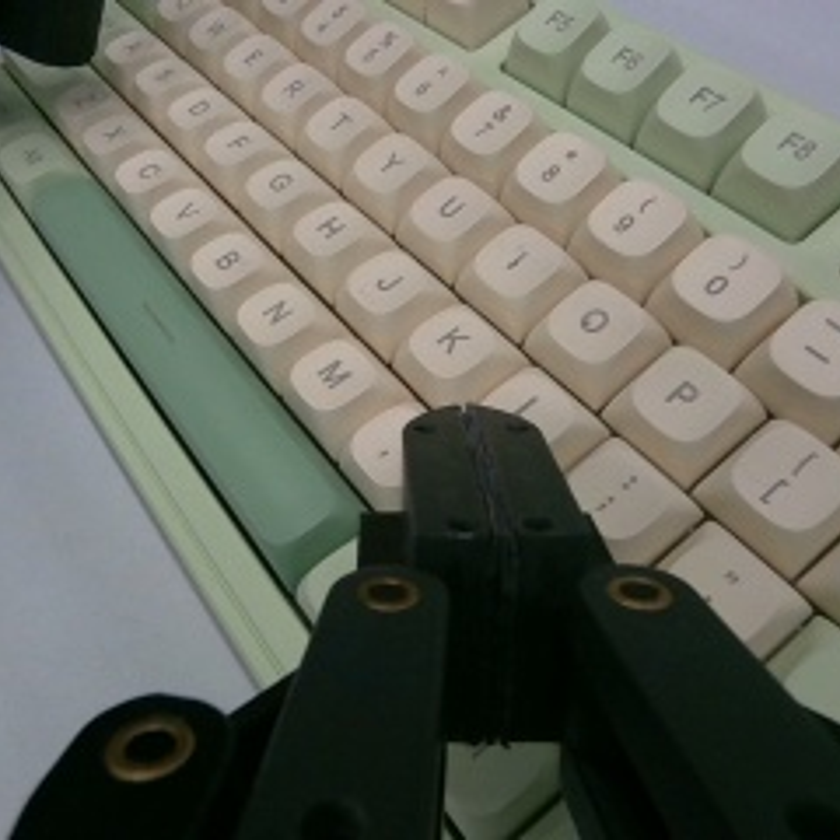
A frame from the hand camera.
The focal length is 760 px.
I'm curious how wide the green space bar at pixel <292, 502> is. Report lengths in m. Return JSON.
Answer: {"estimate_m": 0.017}
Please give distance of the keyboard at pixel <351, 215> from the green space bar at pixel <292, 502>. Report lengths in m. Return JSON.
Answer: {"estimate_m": 0.061}
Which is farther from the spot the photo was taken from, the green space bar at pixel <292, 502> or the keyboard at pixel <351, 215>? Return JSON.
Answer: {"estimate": "keyboard"}
